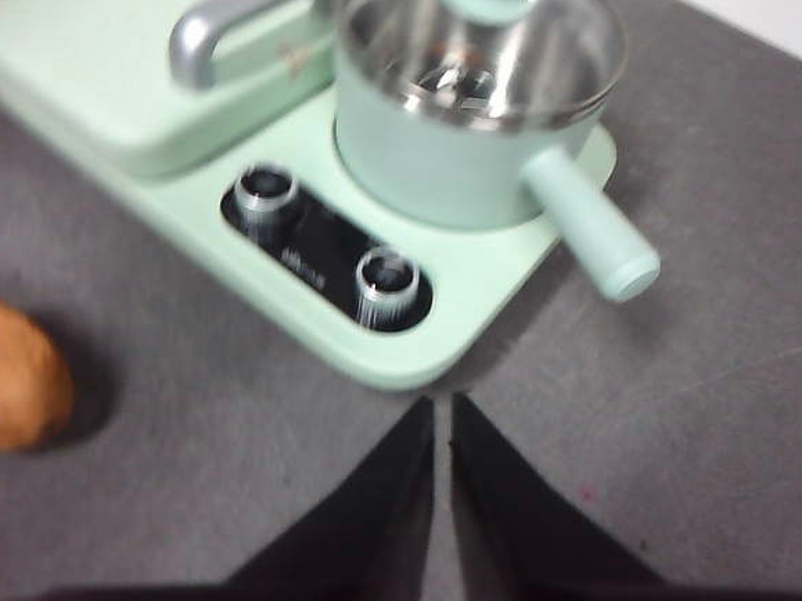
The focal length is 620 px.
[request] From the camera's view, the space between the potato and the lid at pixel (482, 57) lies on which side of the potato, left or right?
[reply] Right.
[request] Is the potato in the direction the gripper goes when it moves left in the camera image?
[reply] Yes.
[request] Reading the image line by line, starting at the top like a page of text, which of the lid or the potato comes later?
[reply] The potato.
